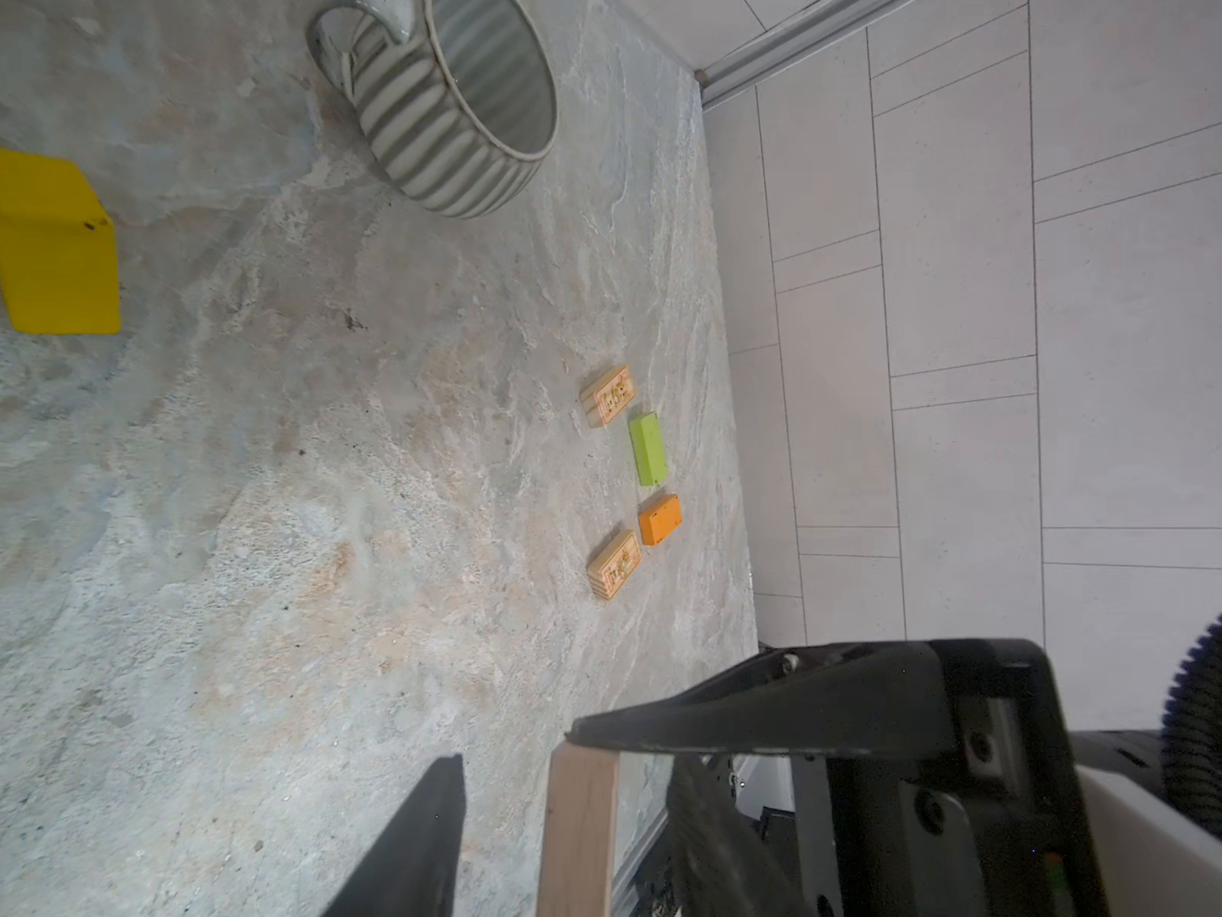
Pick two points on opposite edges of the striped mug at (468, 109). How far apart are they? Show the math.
Physical span ≈ 10.9 cm
Edge pixels: (352, 109), (557, 109)
Apparent span = 557 − 352 = 205 px
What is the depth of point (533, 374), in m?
0.38
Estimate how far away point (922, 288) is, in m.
0.59
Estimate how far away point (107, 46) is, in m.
0.20
